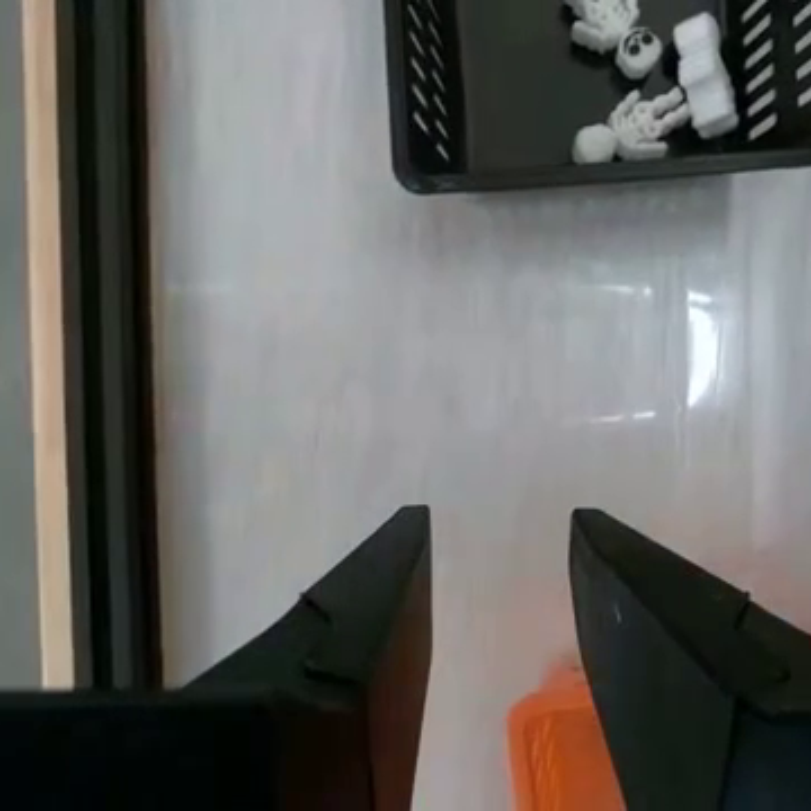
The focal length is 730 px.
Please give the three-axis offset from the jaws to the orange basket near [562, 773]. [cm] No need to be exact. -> 3 centimetres to the right, 13 centimetres down and 8 centimetres forward
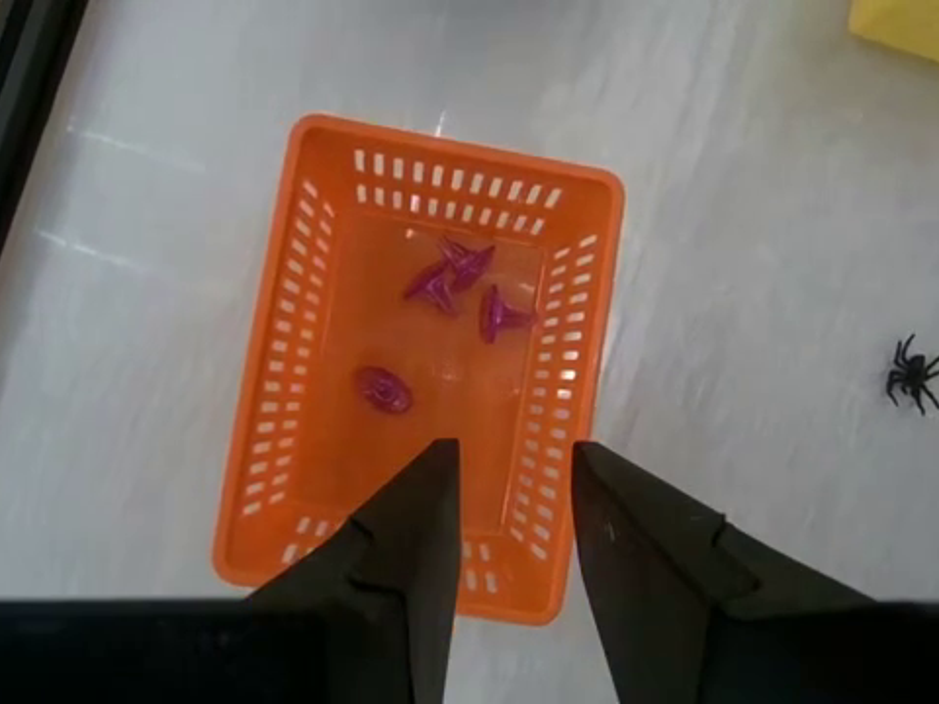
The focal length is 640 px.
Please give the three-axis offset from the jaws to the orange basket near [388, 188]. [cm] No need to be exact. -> 4 centimetres to the left, 3 centimetres up and 15 centimetres forward
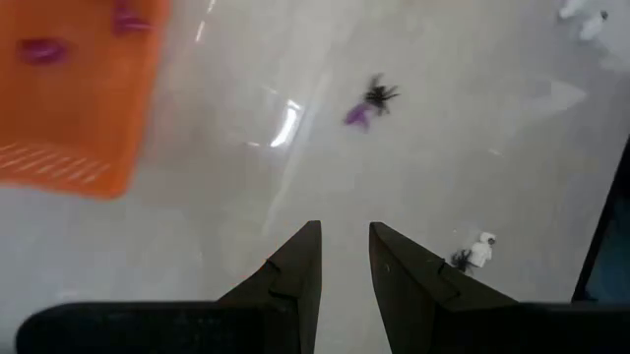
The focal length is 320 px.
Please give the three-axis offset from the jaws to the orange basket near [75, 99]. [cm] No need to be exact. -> 16 centimetres to the left, 4 centimetres up and 11 centimetres forward
